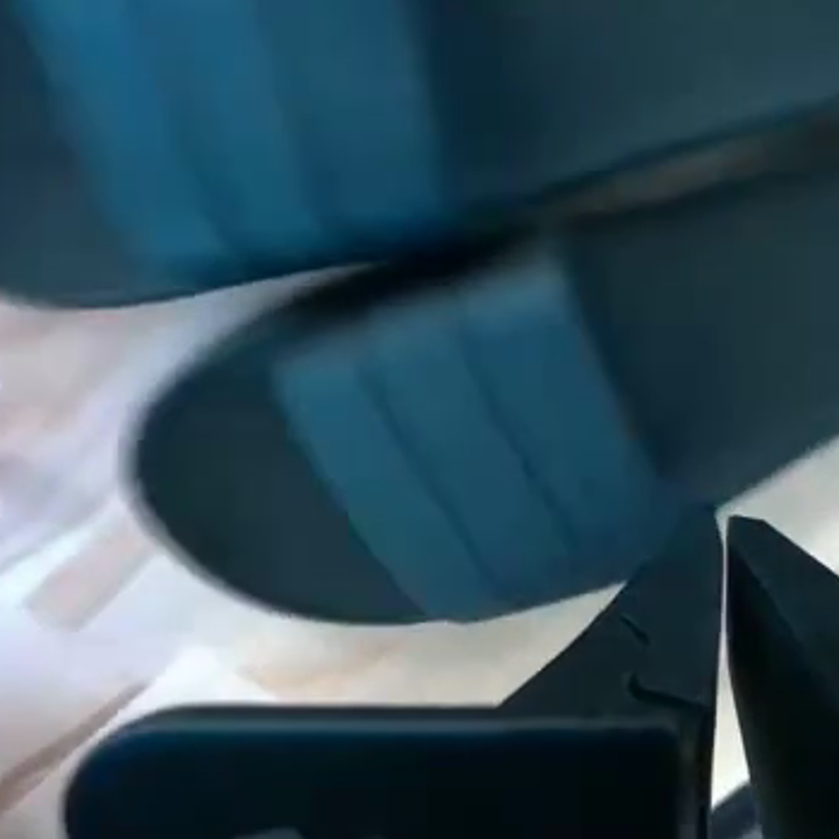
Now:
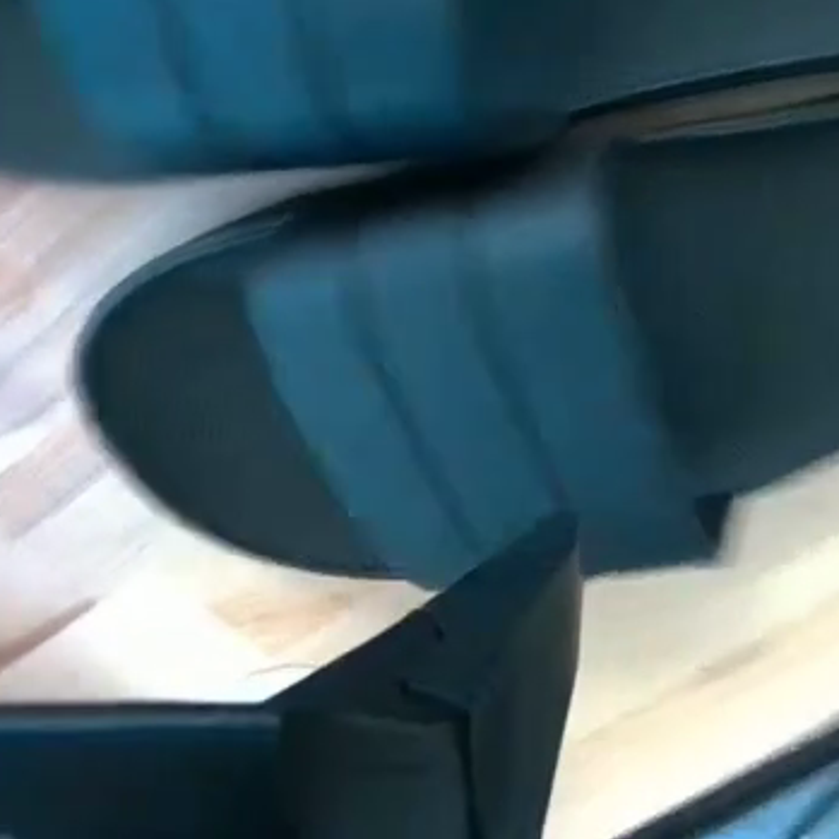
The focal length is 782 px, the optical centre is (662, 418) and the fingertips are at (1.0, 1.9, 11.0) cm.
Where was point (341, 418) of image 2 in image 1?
[370, 478]
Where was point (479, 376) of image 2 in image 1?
[482, 419]
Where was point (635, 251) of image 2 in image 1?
[600, 308]
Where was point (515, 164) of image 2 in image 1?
[487, 248]
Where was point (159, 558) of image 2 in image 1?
[206, 634]
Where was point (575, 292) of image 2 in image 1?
[551, 338]
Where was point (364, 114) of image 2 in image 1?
[363, 215]
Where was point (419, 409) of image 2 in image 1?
[435, 455]
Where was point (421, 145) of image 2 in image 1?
[411, 236]
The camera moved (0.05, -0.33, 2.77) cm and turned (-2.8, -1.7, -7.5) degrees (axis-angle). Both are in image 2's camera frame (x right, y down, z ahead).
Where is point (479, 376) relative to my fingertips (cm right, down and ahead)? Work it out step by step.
In image 1: (482, 419)
Lens distortion: small
Corrected for the turn = (482, 419) rotated by (2.8, 1.7, 7.5) degrees = (510, 359)
Shift in x = 510 - 479 = 31 px
Pixels from centre = 510 - 662 = -152 px
Depth = (focal length * move right - pixels from centre * move ahead) / shift = (782 * 0.05 - (-152) * 2.77) / 31 = (39.1 - (-421.04)) / 31 = 460.14 / 31 = 14.8 cm
Right of the camera = (x - centre x) * depth / focal length = (479 - 662) * 14.8 / 782 = -3.5 cm
Down from the camera = (y - centre y) * depth / focal length = (376 - 418) * 14.8 / 782 = -0.8 cm
Offset = (right, down, depth) - fingertips = (-3.5, -0.8, 14.8) - (1.0, 1.9, 11.0) = (-4.5, -2.7, 3.8) cm
Between the fingers? no
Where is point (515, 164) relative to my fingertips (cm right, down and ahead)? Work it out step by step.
In image 1: (487, 248)
Lens distortion: small
Corrected for the turn = (487, 248) rotated by (2.8, 1.7, 7.5) degrees = (535, 189)
Shift in y = 189 - 164 = 25 px
Pixels from centre = 189 - 418 = -229 px
Depth = (focal length * move down - pixels from centre * move ahead) / shift = (782 * (-0.33) - (-229) * 2.77) / 25 = (-258.06 - (-634.33)) / 25 = 376.27 / 25 = 15.1 cm
Right of the camera = (x - centre x) * depth / focal length = (515 - 662) * 15.1 / 782 = -2.8 cm
Down from the camera = (y - centre y) * depth / focal length = (164 - 418) * 15.1 / 782 = -4.9 cm
Offset = (right, down, depth) - fingertips = (-2.8, -4.9, 15.1) - (1.0, 1.9, 11.0) = (-3.8, -6.8, 4.1) cm
Between the fingers? no
